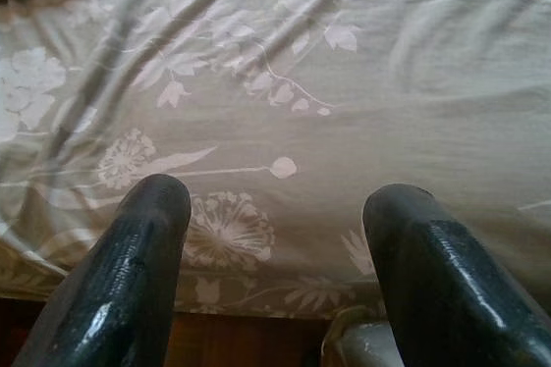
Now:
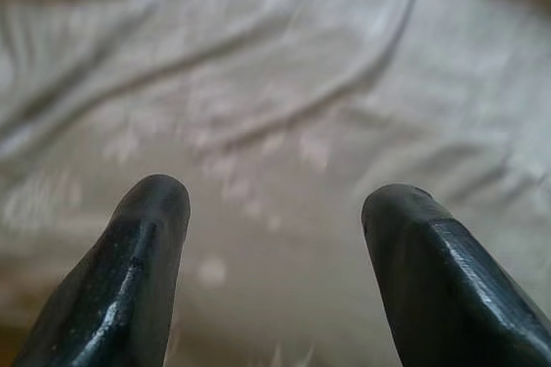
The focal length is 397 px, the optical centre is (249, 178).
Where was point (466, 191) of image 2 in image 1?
[506, 19]
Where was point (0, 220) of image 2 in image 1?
[99, 184]
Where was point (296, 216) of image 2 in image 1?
[342, 98]
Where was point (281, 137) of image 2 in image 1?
[306, 36]
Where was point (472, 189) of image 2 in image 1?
[513, 15]
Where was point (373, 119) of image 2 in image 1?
out of view
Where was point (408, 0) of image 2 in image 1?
out of view
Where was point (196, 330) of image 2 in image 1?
[287, 219]
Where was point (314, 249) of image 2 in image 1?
[369, 121]
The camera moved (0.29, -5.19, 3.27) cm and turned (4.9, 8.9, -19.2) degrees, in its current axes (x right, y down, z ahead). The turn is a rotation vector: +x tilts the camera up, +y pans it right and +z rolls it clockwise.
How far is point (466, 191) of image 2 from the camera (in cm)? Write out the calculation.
Match in image 1: (506, 19)
Lens distortion: small
With the camera's turn undone = (506, 19) rotated by (-4.9, -8.9, 19.2) degrees = (450, 141)
Shift in y = 141 − 191 = -50 px
Pixels from centre = 141 − 178 = -37 px
Depth = (focal length × move down − pixels from centre × move ahead) / shift = (397 × (-5.19) − (-37) × 3.27) / (-50) = (-2060.43 − (-120.99)) / (-50) = -1939.44 / (-50) = 38.8 cm
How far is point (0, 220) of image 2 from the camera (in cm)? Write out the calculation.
Match in image 1: (99, 184)
Lens distortion: small
With the camera's turn undone = (99, 184) rotated by (-4.9, -8.9, 19.2) degrees = (26, 155)
Shift in y = 155 − 220 = -65 px
Pixels from centre = 155 − 178 = -23 px
Depth = (focal length × move down − pixels from centre × move ahead) / shift = (397 × (-5.19) − (-23) × 3.27) / (-65) = (-2060.43 − (-75.21)) / (-65) = -1985.22 / (-65) = 30.5 cm
